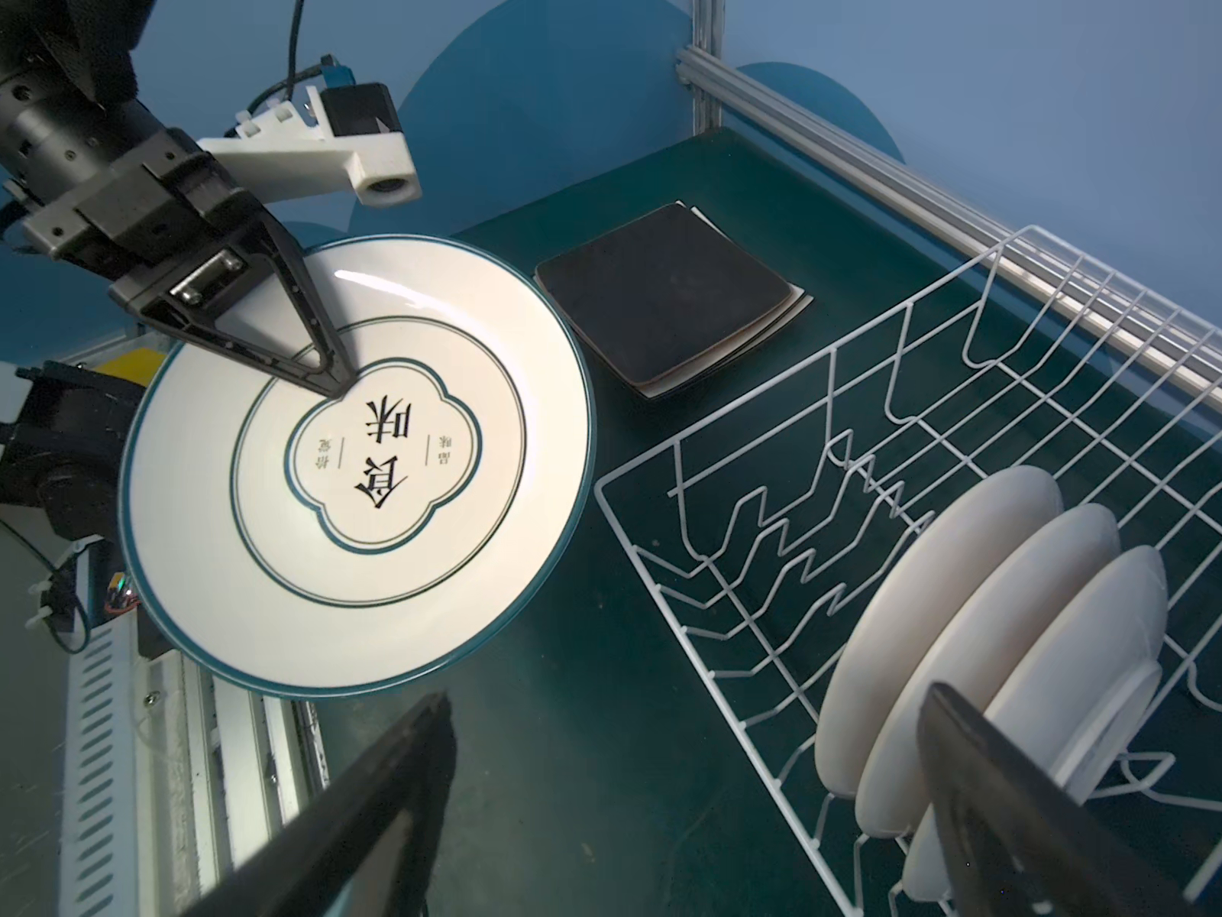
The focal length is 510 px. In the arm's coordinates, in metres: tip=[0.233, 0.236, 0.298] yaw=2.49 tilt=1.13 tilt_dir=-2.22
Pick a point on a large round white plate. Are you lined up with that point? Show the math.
Large round white plate: at (342, 536)
Going straight down, the gripper lands at: (677, 806)
Offset right in the image ≈ -0.146 m
Offset up in the image ≈ 0.085 m
Image right, in the arm's axes = (cos(yaw), sin(yaw)) = (cos(2.49), sin(2.49)) = (-0.795, 0.606)
Image up, in the arm's axes = (-sin(yaw), cos(yaw)) = (-0.606, -0.795)
Move = offset right × image right + offset up × image up = -0.146 × (-0.795, 0.606) + 0.085 × (-0.606, -0.795) = (0.065, -0.156) m
Target = tip + move = (0.233, 0.236) + (0.065, -0.156) = (0.298, 0.080) m
Length of the move = √(0.065² + (-0.156)²) = 0.169 m
Lined up (within 0.02 m)? 0.169 ≥ 0.02, so no
